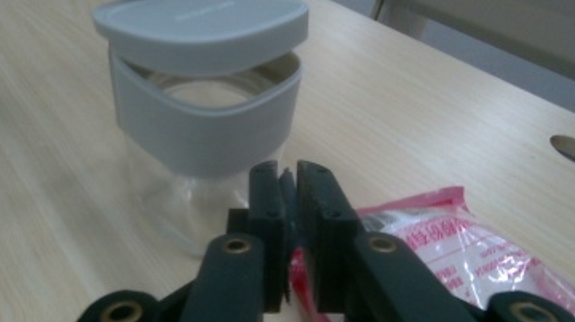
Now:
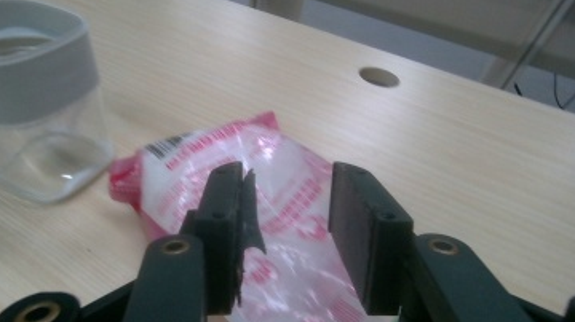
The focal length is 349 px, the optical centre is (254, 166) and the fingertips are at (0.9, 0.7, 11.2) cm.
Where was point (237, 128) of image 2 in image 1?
[452, 219]
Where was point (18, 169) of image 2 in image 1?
[165, 201]
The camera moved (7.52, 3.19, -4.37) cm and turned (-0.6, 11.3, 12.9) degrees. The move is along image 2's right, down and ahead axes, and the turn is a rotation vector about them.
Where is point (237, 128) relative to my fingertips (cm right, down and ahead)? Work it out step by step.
In image 1: (452, 219)
Lens distortion: small
With the camera's turn undone = (452, 219) rotated by (0.6, -11.3, -12.9) degrees = (375, 177)
Parallax in x = 375 − 237 = 138 px
Pixels from centre = 375 − 254 = 121 px
Depth = (focal length × move right − pixels from centre × move ahead) / parallax = (349 × 7.52 − 121 × (-4.37)) / 138 = (2624.48 − (-528.77)) / 138 = 3153.25 / 138 = 22.8 cm
Right of the camera = (x − centre x) × depth / focal length = (237 − 254) × 22.8 / 349 = -1.1 cm
Down from the camera = (y − centre y) × depth / focal length = (128 − 166) × 22.8 / 349 = -2.5 cm
From the fingertips = (right, down, depth) − fingertips = (-1.1, -2.5, 22.8) − (0.9, 0.7, 11.2) = (-2.0, -3.2, 11.6) cm
Between the fingers? no
